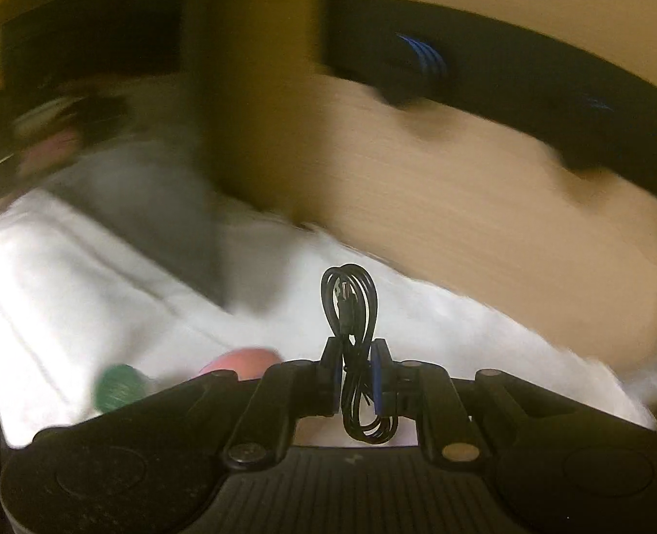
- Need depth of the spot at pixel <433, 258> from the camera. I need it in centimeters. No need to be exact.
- Looks like 39 cm.
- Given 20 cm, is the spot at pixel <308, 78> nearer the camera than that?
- no
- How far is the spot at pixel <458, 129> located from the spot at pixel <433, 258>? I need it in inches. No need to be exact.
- They're about 6 in apart.
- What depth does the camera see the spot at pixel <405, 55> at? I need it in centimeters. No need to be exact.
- That's 24 cm.
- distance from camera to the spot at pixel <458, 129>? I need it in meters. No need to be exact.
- It's roughly 0.28 m from the lens.
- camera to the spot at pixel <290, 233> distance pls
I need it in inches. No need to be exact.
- Somewhere near 17 in.
